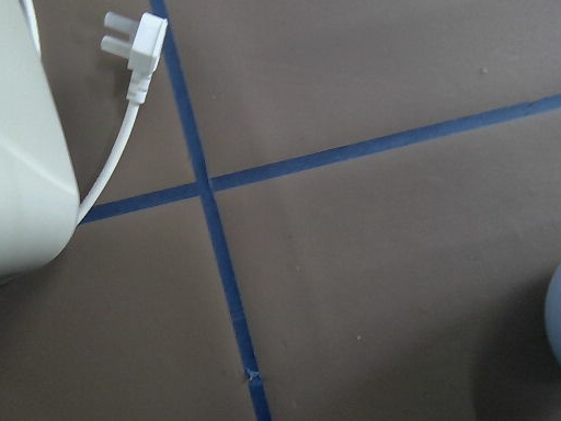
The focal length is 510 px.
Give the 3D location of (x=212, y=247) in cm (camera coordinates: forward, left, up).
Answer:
(33.5, 4.5, -2.4)

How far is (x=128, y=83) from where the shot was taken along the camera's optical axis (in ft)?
1.093

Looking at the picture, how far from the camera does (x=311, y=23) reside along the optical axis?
34.2 centimetres

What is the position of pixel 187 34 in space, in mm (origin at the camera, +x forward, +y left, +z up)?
(333, 61, 115)

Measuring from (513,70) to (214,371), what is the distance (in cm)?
28.5

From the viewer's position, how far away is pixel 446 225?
35.0 centimetres

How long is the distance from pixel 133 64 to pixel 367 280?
0.210m

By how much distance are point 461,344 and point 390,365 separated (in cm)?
5.1

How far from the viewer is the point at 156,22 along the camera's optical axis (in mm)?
327

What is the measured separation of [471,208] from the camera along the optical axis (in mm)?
352

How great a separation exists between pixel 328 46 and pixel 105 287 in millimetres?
217

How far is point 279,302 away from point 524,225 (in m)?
0.174

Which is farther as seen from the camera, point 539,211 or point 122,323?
point 539,211

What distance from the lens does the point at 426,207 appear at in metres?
0.349

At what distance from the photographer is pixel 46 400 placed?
0.324 metres

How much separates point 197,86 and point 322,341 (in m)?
0.189

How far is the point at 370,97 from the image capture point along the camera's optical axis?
1.133ft

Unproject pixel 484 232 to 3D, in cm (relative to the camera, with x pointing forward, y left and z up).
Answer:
(35.3, -13.8, -1.5)

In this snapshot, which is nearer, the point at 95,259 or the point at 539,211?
the point at 95,259

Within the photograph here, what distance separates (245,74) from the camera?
1.104ft
